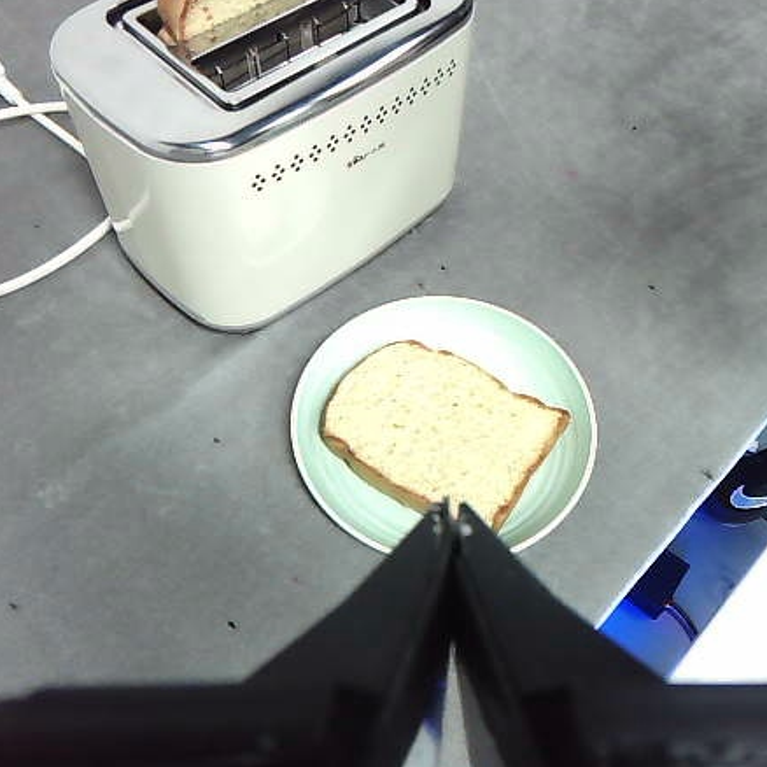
**Question:** If the robot turned its wrist camera as little as possible so that the toaster just slipped out of view, would it turn left or right?
**Answer:** Right

**Question:** To grab the toaster, should the gripper move toward the left or right side of the image?
**Answer:** Left

